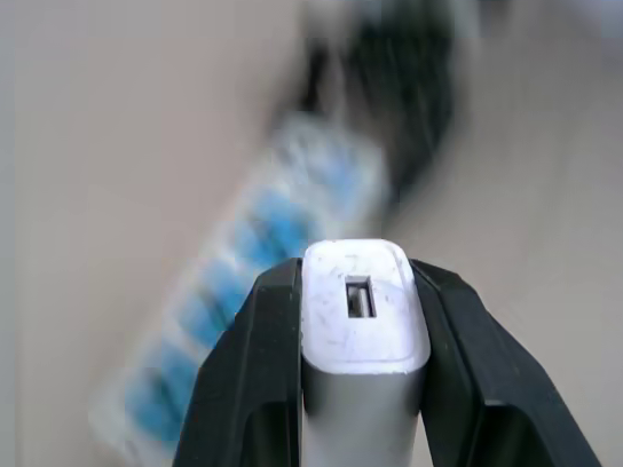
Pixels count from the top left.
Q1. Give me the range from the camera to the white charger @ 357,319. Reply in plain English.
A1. 7.8cm, roughly.

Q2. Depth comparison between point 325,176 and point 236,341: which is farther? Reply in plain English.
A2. Point 325,176.

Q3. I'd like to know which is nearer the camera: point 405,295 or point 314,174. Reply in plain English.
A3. Point 405,295 is nearer.

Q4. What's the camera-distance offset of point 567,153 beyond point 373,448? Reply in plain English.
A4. By about 14.4cm.

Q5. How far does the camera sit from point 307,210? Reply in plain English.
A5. Roughly 21.1cm.

